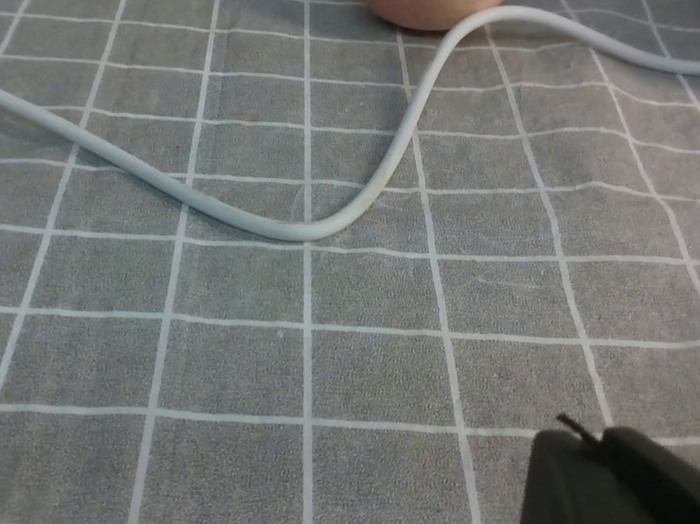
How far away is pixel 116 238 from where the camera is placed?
26.7 centimetres

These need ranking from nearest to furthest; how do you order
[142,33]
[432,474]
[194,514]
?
[194,514] → [432,474] → [142,33]

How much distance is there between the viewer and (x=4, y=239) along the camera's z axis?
0.841ft

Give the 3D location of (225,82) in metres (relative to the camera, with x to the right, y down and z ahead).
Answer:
(-0.054, -0.078, 0.347)

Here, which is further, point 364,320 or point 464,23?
point 464,23

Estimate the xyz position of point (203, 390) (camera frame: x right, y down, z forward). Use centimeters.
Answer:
(-4.3, 3.7, 22.9)

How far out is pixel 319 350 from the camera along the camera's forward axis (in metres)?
0.249

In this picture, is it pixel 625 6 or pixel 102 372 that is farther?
pixel 625 6

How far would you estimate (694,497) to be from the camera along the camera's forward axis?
3.75 inches

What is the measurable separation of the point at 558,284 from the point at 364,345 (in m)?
0.081

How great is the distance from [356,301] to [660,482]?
0.172 metres

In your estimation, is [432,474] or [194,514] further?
[432,474]

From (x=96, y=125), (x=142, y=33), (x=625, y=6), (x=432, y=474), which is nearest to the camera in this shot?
(x=432, y=474)

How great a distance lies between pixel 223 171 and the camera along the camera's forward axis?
0.303 metres

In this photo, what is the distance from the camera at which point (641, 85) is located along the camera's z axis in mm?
412

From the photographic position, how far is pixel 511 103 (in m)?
0.375

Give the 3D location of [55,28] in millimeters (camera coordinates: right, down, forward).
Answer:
(-132, -105, 353)

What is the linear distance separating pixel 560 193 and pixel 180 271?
16.0 centimetres

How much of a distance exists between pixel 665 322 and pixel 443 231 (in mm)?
82

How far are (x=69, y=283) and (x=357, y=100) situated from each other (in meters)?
0.162

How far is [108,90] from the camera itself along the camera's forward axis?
0.327m

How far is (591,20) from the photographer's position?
0.452 meters

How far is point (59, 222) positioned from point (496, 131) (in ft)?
0.624
